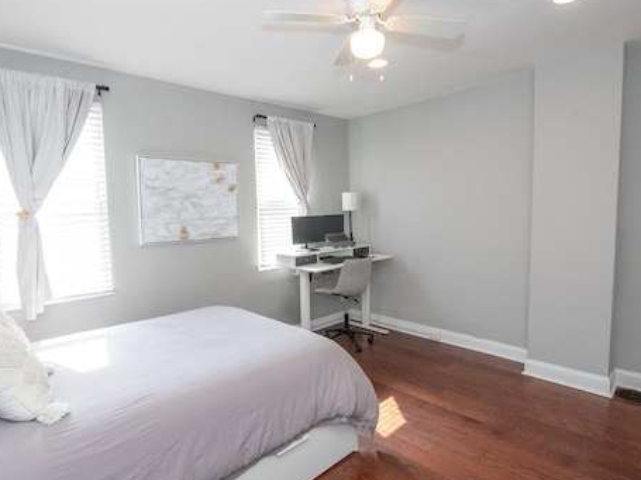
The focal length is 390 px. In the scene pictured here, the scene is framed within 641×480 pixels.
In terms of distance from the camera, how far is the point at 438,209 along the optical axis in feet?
13.7

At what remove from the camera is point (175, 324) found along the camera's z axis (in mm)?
2593

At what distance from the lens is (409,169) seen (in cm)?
439

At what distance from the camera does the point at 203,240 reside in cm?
361

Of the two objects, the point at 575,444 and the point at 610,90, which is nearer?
the point at 575,444

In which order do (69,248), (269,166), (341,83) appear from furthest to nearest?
(269,166) → (341,83) → (69,248)

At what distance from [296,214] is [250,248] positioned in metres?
0.75

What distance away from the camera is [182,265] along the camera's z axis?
3479 millimetres

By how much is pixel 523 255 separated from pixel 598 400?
1.29 m

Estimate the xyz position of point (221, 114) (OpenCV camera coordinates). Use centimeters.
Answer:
(-94, -118, 373)

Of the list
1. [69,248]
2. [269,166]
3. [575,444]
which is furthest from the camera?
[269,166]

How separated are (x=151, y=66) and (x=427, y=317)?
355 cm

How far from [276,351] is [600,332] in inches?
99.8

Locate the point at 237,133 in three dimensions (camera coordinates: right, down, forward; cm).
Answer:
(-82, -105, 387)

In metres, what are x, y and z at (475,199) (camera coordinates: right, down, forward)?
(1.51, -0.39, 3.90)

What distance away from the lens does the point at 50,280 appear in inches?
107

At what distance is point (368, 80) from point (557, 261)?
2.17 metres

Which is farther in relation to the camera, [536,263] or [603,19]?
[536,263]

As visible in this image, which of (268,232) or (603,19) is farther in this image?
(268,232)

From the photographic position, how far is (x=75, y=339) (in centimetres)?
229

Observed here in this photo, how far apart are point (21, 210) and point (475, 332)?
4.00 metres

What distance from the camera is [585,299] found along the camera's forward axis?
306 centimetres

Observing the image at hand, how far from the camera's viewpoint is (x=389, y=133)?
14.9 ft
